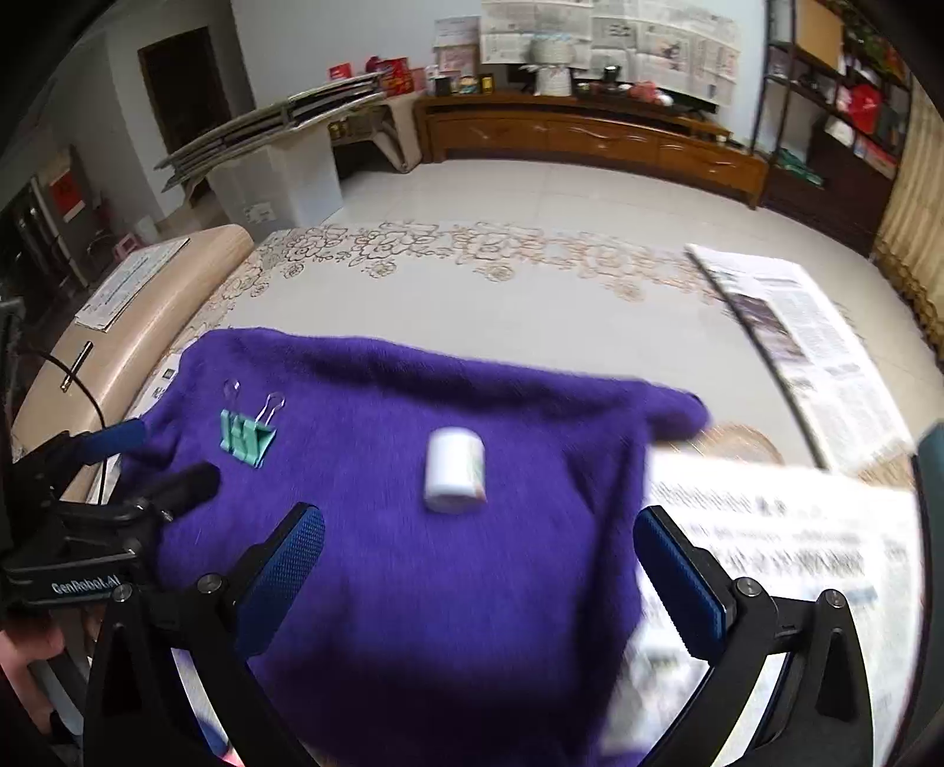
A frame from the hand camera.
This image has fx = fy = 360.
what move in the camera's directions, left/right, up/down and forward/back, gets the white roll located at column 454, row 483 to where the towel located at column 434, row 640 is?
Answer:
9 millimeters left, 74 millimeters down, 19 millimeters back.
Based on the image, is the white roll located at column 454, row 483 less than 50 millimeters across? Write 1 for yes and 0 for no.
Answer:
1
